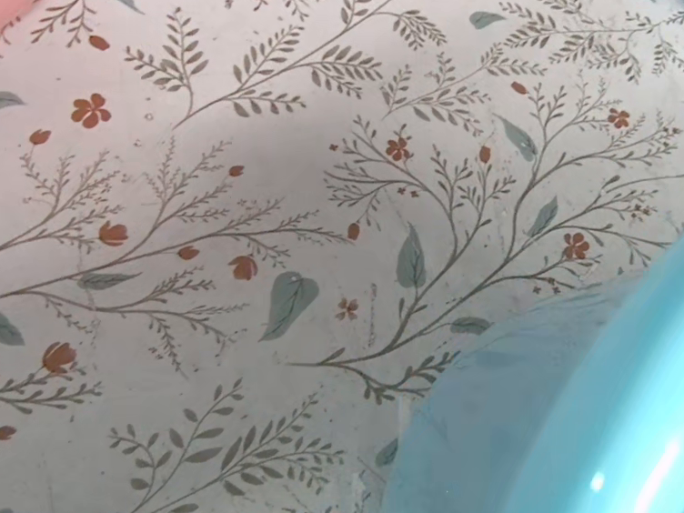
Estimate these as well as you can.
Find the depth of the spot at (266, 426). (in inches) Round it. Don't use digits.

Eleven inches.

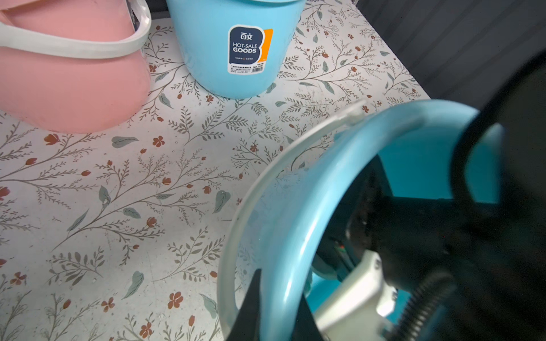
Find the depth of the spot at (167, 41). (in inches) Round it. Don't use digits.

Fourteen inches.

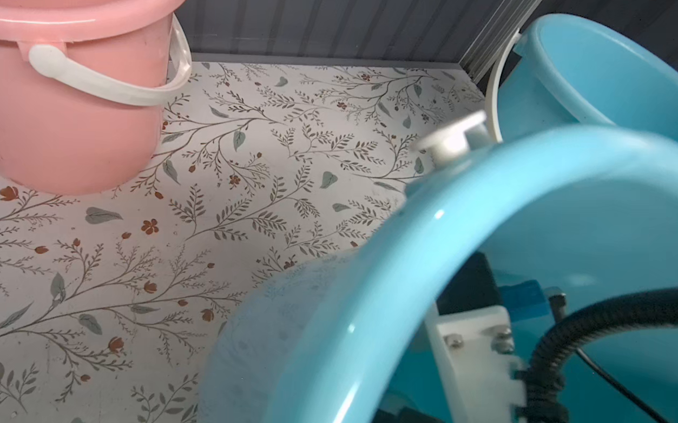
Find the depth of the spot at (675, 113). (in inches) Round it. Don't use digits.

Eighteen inches.

